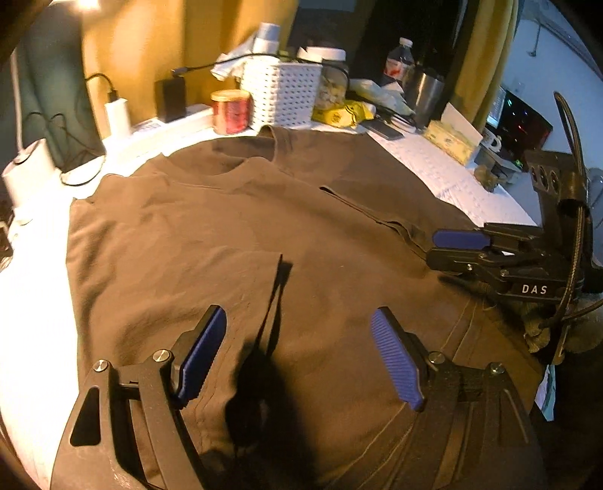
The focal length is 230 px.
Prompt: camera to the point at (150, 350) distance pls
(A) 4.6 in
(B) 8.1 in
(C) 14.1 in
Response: (A) 4.6 in

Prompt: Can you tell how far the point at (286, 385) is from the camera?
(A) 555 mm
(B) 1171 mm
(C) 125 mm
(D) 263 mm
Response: (C) 125 mm

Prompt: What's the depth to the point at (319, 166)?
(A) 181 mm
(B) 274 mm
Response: (B) 274 mm

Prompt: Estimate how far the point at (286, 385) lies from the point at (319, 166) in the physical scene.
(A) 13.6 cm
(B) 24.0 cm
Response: (B) 24.0 cm

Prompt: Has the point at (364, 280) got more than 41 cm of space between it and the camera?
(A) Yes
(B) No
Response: (B) No

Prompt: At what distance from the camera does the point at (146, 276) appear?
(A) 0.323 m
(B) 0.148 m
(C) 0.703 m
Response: (B) 0.148 m

